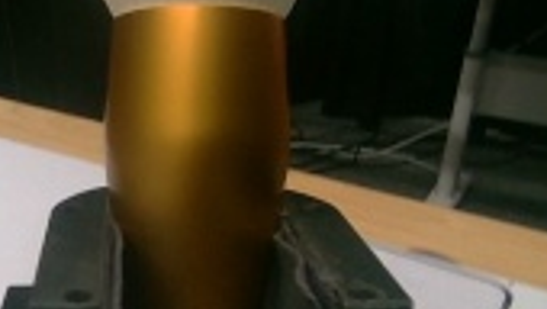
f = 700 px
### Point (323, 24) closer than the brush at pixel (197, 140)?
No

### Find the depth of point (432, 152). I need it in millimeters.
2086 millimeters

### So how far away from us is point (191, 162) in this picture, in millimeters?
84 millimeters

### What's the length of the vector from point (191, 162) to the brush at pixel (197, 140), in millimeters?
3 millimeters

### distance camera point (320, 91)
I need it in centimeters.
215.8 centimeters

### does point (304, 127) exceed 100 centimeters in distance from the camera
Yes

